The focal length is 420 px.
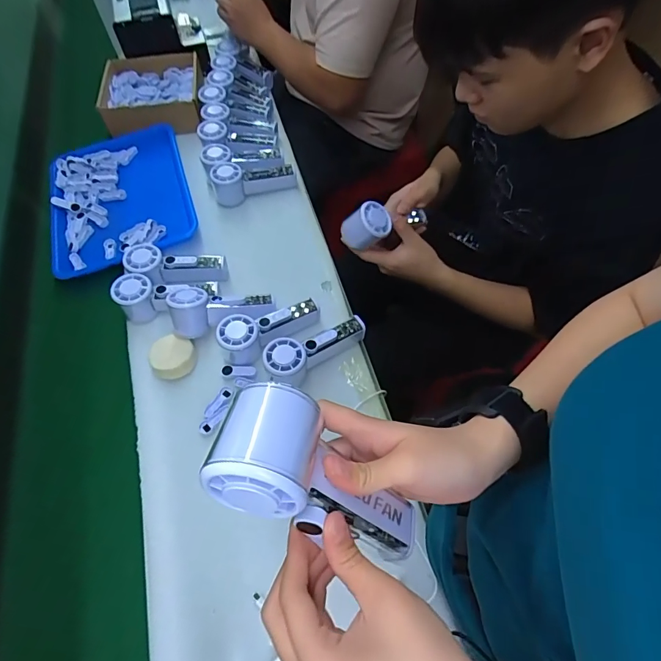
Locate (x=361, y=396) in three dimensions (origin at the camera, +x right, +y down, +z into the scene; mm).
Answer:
(44, 92, 584)

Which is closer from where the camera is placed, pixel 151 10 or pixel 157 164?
pixel 157 164

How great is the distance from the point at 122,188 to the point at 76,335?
32.9cm

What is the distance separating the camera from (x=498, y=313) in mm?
722

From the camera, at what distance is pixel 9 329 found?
815 millimetres

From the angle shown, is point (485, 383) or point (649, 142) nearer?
point (649, 142)

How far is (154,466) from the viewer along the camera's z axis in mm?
547

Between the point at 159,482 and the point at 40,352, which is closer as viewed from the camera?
the point at 159,482

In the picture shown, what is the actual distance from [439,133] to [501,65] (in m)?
0.75

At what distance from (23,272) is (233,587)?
0.78 m

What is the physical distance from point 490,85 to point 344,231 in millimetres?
271

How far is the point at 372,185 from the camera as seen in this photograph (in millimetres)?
1152

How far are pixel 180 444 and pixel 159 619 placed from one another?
19.3 cm

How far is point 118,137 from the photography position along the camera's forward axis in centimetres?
87.8

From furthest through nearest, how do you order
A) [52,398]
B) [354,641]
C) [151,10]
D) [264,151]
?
[151,10]
[264,151]
[52,398]
[354,641]

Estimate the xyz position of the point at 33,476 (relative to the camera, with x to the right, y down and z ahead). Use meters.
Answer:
(-0.383, 0.189, 0.540)

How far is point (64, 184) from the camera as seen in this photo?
0.81m

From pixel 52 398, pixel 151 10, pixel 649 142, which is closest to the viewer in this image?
pixel 649 142

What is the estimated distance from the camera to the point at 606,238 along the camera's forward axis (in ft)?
1.86

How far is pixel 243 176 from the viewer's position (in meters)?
0.76

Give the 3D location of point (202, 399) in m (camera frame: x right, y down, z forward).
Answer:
(-0.180, 0.098, 0.589)

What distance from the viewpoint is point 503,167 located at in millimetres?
682

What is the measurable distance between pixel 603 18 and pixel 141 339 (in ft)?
2.20
